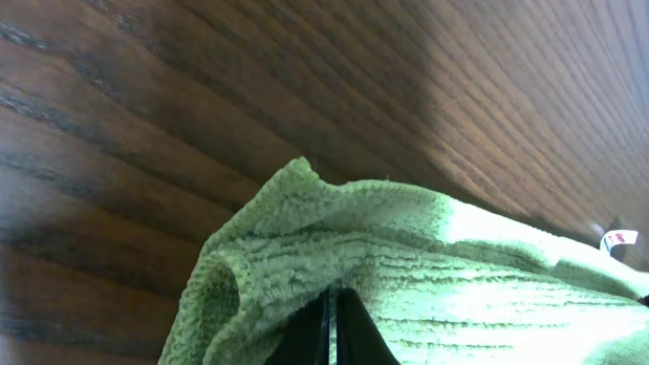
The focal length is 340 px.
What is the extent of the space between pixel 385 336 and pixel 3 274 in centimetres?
9.5

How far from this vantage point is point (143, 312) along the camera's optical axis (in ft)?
0.25

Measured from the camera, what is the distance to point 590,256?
17.9 centimetres

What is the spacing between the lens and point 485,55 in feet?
0.40

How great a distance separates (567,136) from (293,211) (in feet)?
0.51

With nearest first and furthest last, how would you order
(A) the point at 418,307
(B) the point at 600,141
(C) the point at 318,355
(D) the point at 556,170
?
(C) the point at 318,355
(A) the point at 418,307
(D) the point at 556,170
(B) the point at 600,141

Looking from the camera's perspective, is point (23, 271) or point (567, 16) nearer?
point (23, 271)

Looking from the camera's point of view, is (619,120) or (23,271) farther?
(619,120)

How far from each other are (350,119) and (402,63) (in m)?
0.02

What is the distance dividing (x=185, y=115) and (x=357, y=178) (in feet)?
0.17

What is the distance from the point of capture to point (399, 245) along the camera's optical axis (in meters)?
0.10

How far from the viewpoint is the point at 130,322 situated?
0.08 metres

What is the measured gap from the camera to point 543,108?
0.15 m

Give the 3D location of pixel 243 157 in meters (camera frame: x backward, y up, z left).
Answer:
(-0.082, 0.006, 0.019)

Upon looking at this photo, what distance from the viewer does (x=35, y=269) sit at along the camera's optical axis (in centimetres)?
6.5

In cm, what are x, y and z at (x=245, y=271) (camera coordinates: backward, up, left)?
(-7.5, -1.9, 1.7)

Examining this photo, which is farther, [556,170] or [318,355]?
[556,170]

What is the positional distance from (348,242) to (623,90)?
203 millimetres

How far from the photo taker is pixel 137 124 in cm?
6.9

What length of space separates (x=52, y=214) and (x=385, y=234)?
0.08m

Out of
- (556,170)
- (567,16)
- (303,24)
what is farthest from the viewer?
(556,170)

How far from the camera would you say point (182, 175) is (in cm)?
7.6

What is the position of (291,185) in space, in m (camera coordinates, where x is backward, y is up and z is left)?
(-0.078, -0.001, 0.007)
